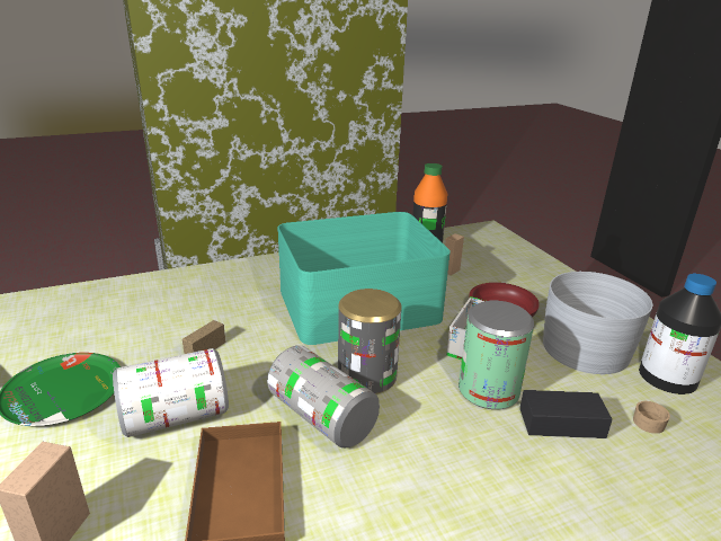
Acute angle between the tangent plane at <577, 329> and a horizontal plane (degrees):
87
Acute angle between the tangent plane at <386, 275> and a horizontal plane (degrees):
90
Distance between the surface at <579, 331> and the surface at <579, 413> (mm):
124
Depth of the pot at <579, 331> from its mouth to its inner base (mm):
80
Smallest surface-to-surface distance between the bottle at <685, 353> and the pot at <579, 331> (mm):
6
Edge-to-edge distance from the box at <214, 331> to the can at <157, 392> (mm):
57
